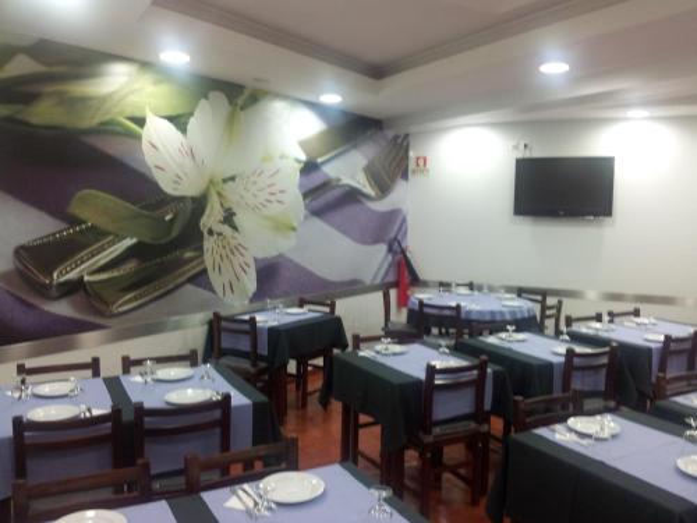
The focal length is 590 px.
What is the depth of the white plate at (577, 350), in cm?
378.9
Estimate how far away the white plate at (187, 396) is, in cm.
284.4
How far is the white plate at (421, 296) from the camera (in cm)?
608.2
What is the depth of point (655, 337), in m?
4.30
